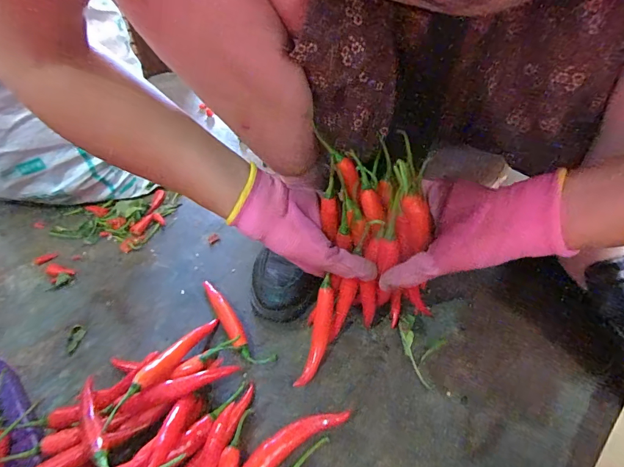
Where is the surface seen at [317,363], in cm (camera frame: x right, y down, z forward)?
(0.5, 13.4, 39.6)

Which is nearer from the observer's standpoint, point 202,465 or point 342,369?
point 202,465

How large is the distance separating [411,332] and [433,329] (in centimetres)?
2.6

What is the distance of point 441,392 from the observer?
0.380m

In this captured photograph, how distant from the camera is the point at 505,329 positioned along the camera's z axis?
403 mm

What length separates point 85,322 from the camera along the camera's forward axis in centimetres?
48.2

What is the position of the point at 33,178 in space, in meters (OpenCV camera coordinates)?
(-0.436, -0.087, 0.604)

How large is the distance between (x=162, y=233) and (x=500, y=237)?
0.479 m

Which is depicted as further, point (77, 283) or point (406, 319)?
point (77, 283)

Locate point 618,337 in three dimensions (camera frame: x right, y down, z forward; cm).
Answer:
(28.7, 9.8, 36.0)

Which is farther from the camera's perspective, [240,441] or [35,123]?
[35,123]

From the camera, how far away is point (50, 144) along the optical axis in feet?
1.909

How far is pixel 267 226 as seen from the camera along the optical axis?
351 mm

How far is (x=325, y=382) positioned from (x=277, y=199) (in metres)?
0.193

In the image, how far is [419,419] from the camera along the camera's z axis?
36.3 centimetres

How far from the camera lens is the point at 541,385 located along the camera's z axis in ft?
1.202

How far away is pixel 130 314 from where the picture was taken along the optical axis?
48.1 cm

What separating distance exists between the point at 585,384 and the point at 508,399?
2.78 inches

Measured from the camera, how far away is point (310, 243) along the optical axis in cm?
35.4

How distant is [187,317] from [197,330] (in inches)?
1.75

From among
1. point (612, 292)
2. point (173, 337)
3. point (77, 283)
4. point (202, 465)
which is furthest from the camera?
point (77, 283)

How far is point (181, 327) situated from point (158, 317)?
3.8cm

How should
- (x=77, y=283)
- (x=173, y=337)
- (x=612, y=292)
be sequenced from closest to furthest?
(x=612, y=292) → (x=173, y=337) → (x=77, y=283)
